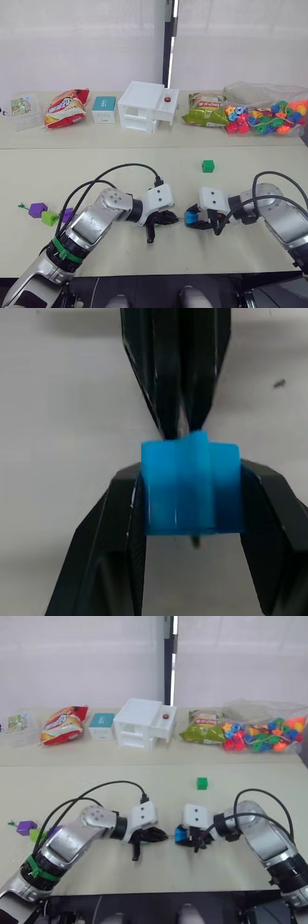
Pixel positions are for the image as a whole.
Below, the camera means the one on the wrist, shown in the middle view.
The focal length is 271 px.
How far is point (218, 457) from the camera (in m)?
0.083
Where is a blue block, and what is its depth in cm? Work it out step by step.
Location: (191, 488)
Edge pixels: (188, 435), (196, 535)
Span in pixels = √((196 − 188)² + (535 − 435)²) = 100 px
True span ≈ 2.9 cm
Depth = focal length × true span ÷ span in pixels = 271 × 2.9 ÷ 100 = 7.9 cm
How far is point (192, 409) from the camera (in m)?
0.091
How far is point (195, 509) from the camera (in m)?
0.075
